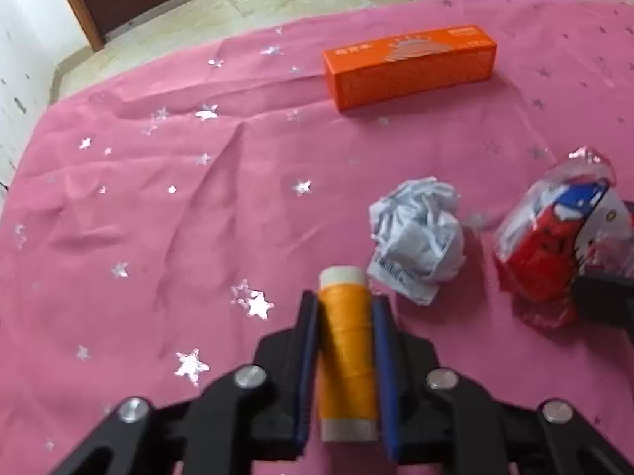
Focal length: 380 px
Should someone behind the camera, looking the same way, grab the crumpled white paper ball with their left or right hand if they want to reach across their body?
left

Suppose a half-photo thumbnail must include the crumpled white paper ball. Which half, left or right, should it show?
right

